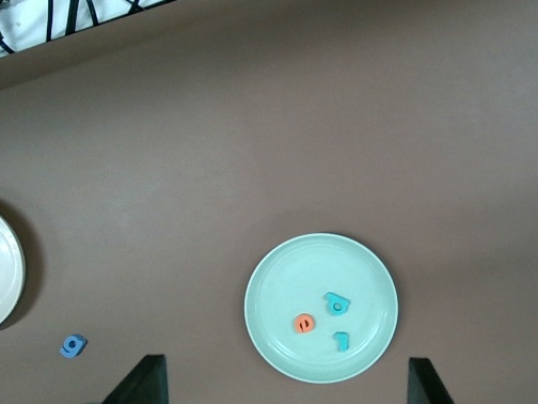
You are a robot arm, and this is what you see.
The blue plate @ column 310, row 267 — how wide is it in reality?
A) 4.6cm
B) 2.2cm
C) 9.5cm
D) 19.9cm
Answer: D
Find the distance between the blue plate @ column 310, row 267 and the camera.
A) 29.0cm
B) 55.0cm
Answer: B
